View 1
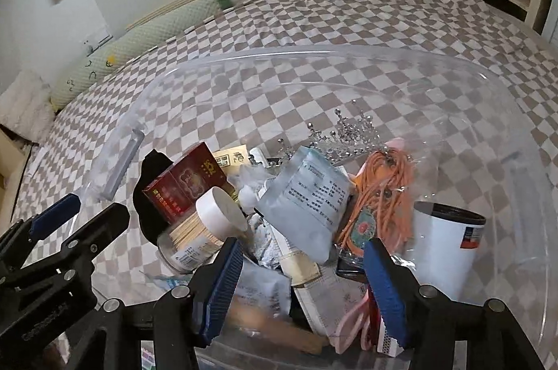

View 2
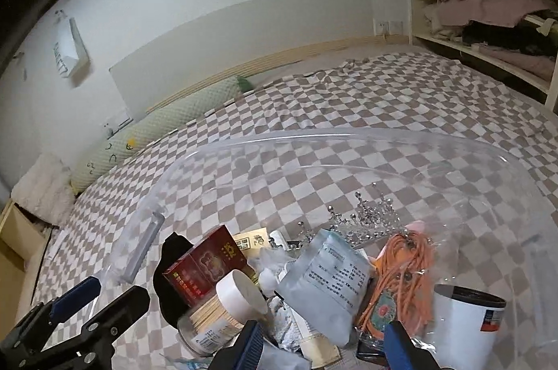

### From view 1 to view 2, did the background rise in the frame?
No.

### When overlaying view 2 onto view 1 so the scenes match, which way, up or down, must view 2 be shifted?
Up.

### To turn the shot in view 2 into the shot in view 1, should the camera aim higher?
No.

